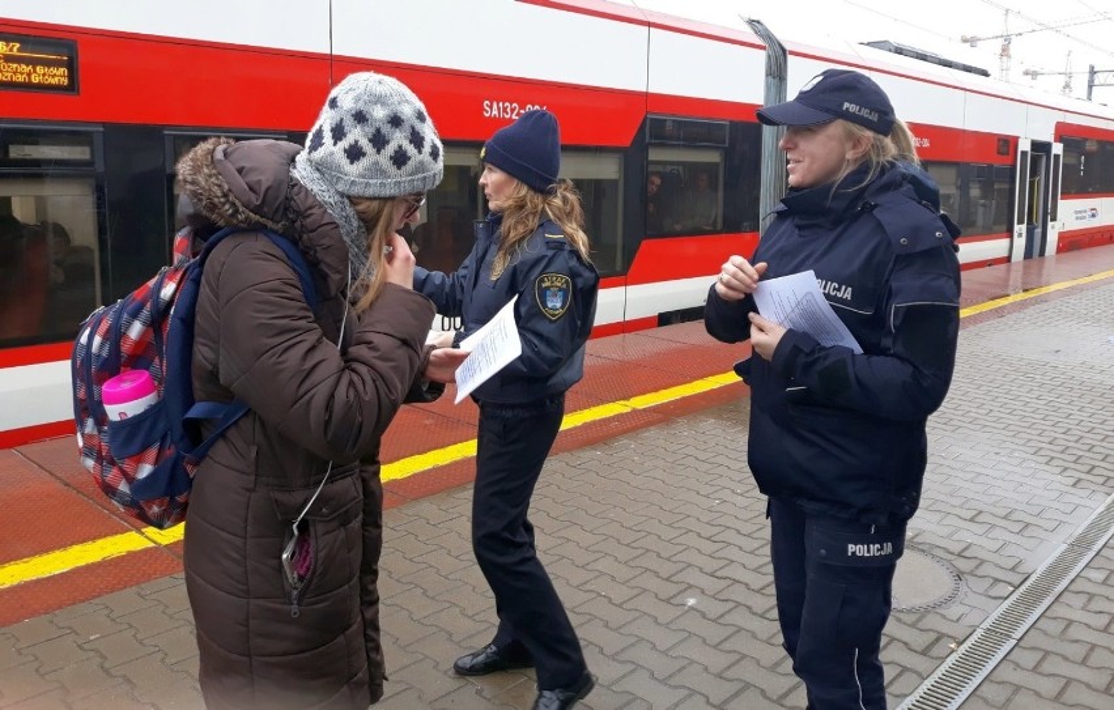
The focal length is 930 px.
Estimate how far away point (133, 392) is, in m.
1.735
